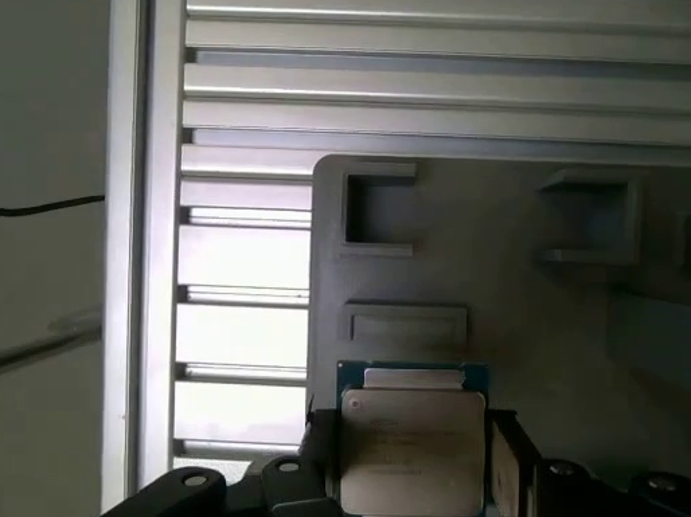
Input: When you look at this picture and think about how far things are from the camera, which would you say is nearer, the spot at pixel (421, 324) or the cpu at (412, 454)?
Output: cpu at (412, 454)
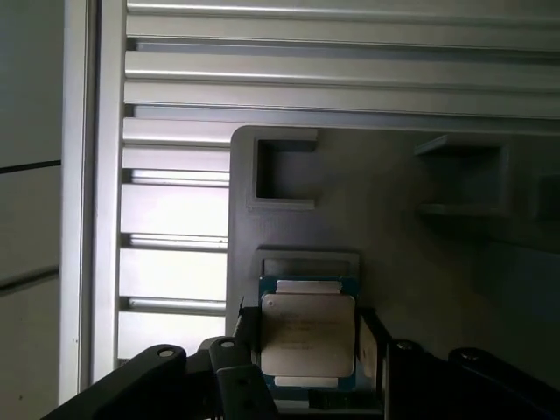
Input: When you look at this picture and think about how far things are from the camera, which would you say is nearer, the cpu at (308, 336) or the spot at pixel (535, 45)?
Output: cpu at (308, 336)
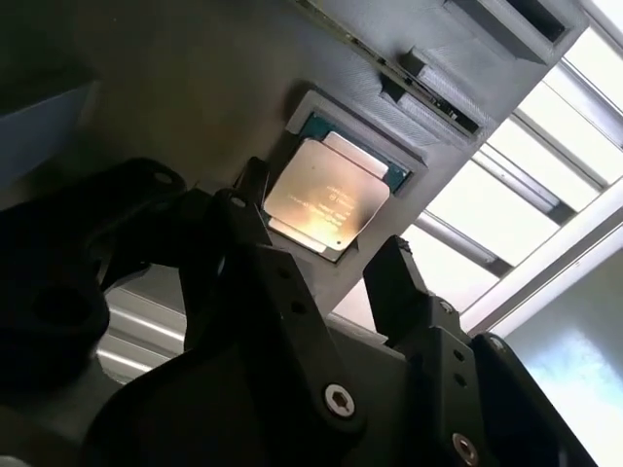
Input: When you look at this picture and think about how far things are from the camera, which would you say is nearer, the cpu at (326, 199) or the spot at pixel (242, 211)?
Output: spot at pixel (242, 211)
